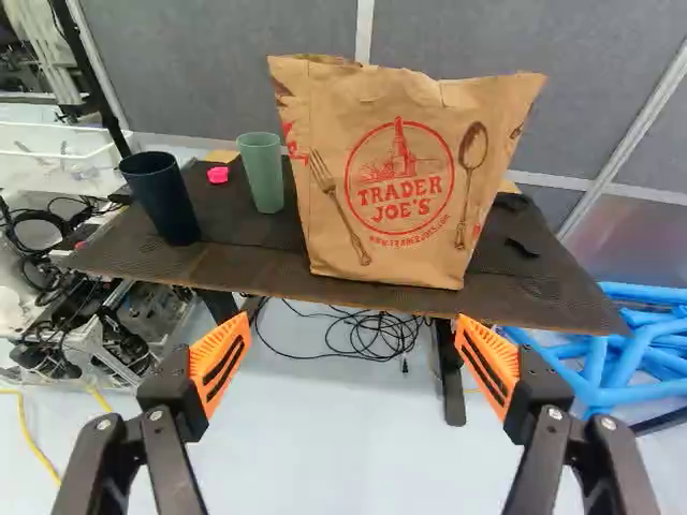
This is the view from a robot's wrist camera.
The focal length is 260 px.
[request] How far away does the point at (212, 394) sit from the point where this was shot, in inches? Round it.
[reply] around 5 in
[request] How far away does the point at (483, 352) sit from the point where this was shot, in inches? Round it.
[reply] around 6 in
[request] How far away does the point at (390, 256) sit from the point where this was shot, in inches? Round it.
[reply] around 19 in
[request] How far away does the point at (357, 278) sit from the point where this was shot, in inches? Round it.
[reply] around 19 in
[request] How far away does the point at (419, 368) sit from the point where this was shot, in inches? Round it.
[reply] around 42 in
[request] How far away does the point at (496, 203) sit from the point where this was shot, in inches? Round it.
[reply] around 30 in
